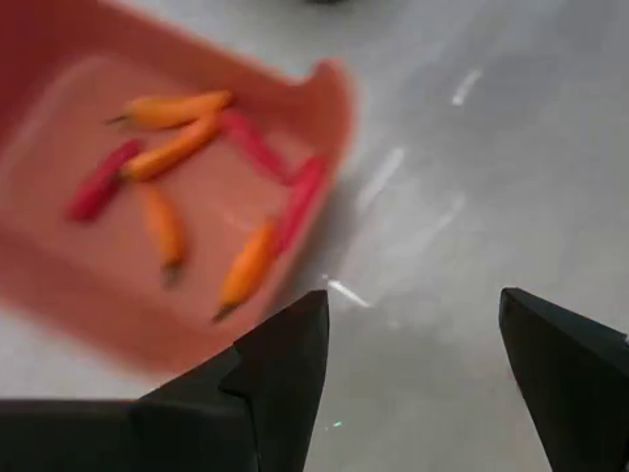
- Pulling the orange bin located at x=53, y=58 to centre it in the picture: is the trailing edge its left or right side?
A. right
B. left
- B
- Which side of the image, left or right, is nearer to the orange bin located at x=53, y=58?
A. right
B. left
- B
